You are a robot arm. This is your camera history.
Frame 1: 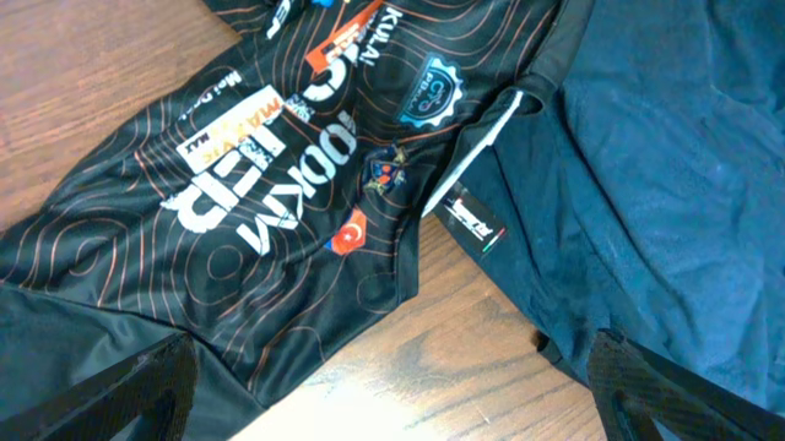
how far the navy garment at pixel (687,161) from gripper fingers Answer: ~10.3in
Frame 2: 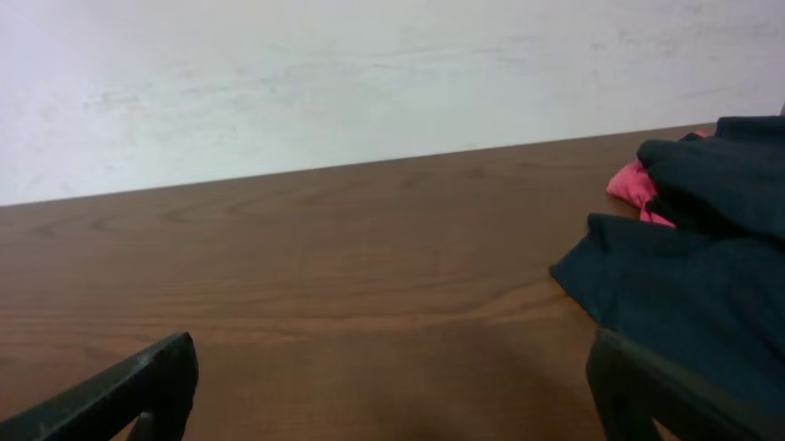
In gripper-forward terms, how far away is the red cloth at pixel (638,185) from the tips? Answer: ~12.6in
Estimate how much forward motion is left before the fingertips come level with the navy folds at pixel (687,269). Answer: ~7.2in
